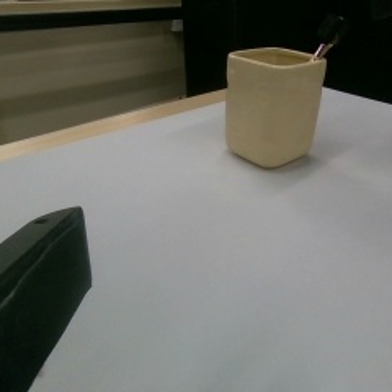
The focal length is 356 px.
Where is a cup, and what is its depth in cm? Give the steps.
Position in the image: (273, 105)
Opposite edges: (225, 105), (317, 109)
Span in pixels = sqrt((317 - 225)**2 + (109 - 105)**2) = 92 px
Real span ~ 9.7 cm
Distance = focal length * real span / span in pixels = 356 * 9.7 / 92 = 37.5 cm
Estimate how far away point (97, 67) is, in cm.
153.5
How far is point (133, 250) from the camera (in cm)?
27.1
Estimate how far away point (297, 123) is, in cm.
36.7
